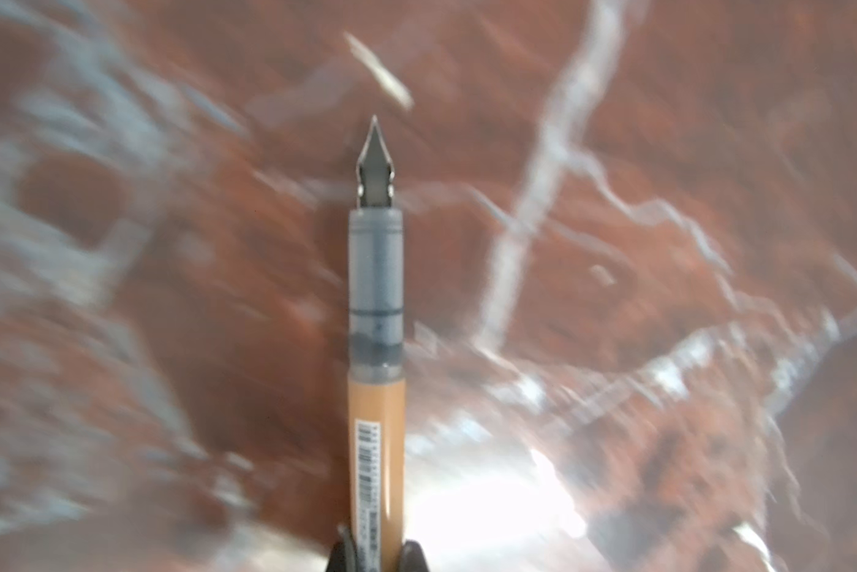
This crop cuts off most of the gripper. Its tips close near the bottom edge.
<question>How far vertically does the gold-tan pen at [376, 219] sit from the gripper's forward line, in the gripper's own frame?
1) down: 0.071 meters 2) up: 0.071 meters</question>
<answer>2)</answer>
<question>How far must I push the gripper forward so the fingertips line up with the gold-tan pen at [376, 219]?</question>
<answer>0.016 meters.</answer>
